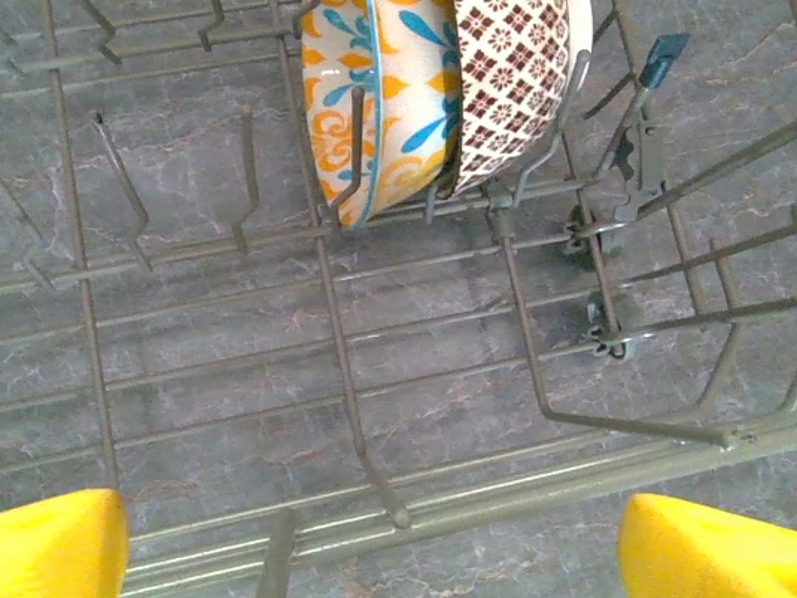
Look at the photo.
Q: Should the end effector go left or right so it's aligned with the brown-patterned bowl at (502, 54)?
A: right
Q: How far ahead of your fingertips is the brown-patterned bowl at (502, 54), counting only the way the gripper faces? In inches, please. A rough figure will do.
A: about 5 inches
